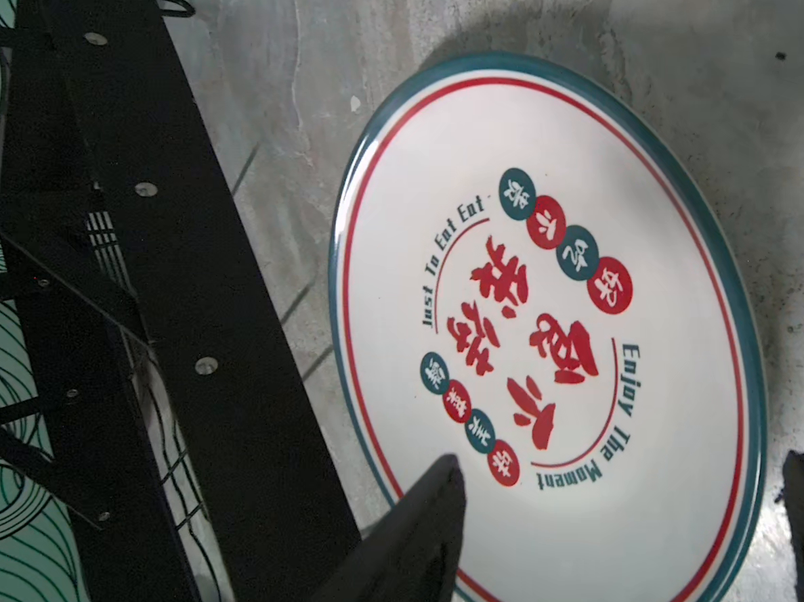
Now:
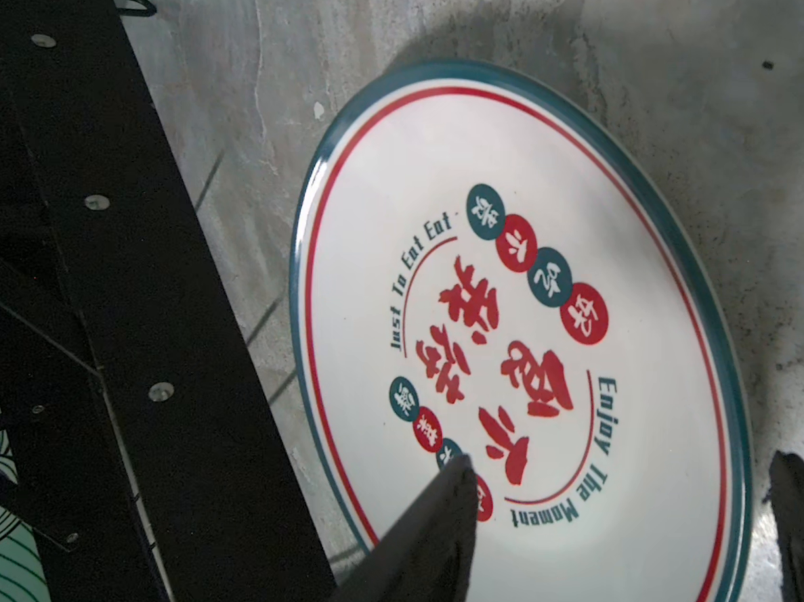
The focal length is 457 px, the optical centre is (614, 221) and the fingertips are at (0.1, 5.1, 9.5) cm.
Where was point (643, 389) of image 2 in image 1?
[665, 353]
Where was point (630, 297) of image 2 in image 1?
[655, 268]
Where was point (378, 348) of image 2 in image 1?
[411, 326]
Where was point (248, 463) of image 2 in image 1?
[286, 436]
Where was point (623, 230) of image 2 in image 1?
[649, 206]
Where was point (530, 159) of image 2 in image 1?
[561, 143]
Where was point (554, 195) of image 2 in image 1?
[583, 175]
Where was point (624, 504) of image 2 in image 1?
[645, 463]
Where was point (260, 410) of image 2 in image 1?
[294, 388]
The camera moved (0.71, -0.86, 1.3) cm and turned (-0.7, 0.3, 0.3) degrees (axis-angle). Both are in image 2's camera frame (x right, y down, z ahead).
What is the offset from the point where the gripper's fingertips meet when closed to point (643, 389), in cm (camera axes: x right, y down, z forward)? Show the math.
In image 1: (665, 353)
Lens distortion: small
With the camera's turn undone = (665, 353) rotated by (0.7, -0.3, -0.3) degrees = (663, 347)
Parallax in y = 347 - 389 = -42 px
Pixels from centre = 347 - 221 = 126 px
Depth = (focal length × move down - pixels from centre × move ahead) / parallax = (457 × (-0.86) - 126 × 1.3) / (-42) = (-393.02 - 163.8) / (-42) = -556.82 / (-42) = 13.3 cm
Right of the camera ≈ 0.8 cm
Down from the camera ≈ 4.6 cm
From the fingertips = (right, down, depth) - fingertips = (0.8, 4.6, 13.3) - (0.1, 5.1, 9.5) = (0.7, -0.5, 3.8) cm
Between the fingers? no
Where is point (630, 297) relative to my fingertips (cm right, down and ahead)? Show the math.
In image 1: (655, 268)
Lens distortion: small
With the camera's turn undone = (655, 268) rotated by (0.7, -0.3, -0.3) degrees = (653, 262)
Parallax in y = 262 - 297 = -35 px
Pixels from centre = 262 - 221 = 41 px
Depth = (focal length × move down - pixels from centre × move ahead) / parallax = (457 × (-0.86) - 41 × 1.3) / (-35) = (-393.02 - 53.3) / (-35) = -446.32 / (-35) = 12.8 cm
Right of the camera = (x - centre x) × depth / focal length = (630 - 614) × 12.8 / 457 = 0.4 cm
Down from the camera = (y - centre y) × depth / focal length = (297 - 221) × 12.8 / 457 = 2.1 cm
From the fingertips = (right, down, depth) - fingertips = (0.4, 2.1, 12.8) - (0.1, 5.1, 9.5) = (0.3, -3.0, 3.3) cm
Between the fingers? no
